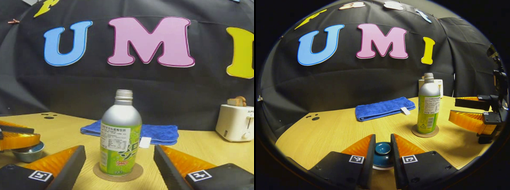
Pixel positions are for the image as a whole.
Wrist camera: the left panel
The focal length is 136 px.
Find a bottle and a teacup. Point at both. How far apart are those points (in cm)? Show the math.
Bottle: at (120, 141), depth ≈ 20.8 cm
Teacup: at (28, 153), depth ≈ 20.5 cm
Difference across the image ≈ 18.8 cm
Depth difference = 20.8 - 20.5 = 0.3 cm
Distance = sqrt(difference across the image^2 + depth difference^2) = sqrt(18.8^2 + 0.3^2) = 18.8 cm
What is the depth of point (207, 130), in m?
0.521
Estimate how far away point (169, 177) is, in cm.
9.2
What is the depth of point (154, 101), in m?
0.576
